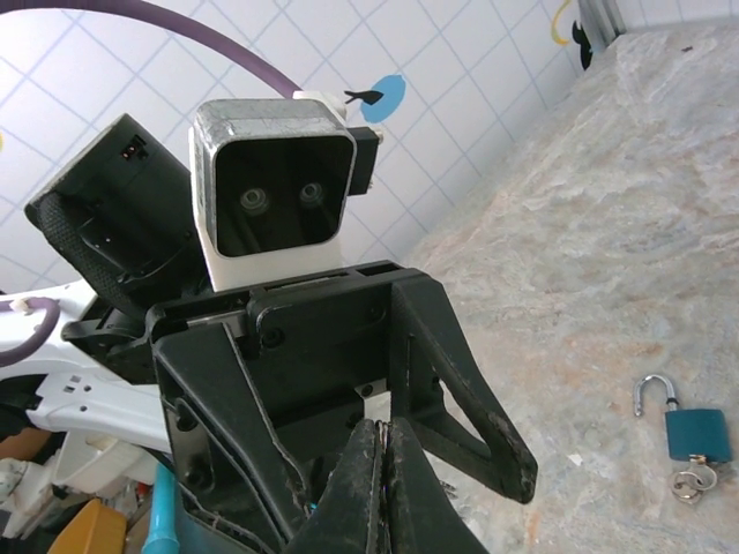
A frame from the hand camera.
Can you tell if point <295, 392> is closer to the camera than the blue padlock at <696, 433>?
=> Yes
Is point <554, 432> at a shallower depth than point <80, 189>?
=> No
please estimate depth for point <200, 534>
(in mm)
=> 624 millimeters
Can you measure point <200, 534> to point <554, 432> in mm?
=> 510 millimeters
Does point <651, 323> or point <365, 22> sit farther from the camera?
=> Point <365, 22>
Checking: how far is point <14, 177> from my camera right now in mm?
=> 559 millimeters
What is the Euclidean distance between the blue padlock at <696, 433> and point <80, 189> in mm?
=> 409 millimeters
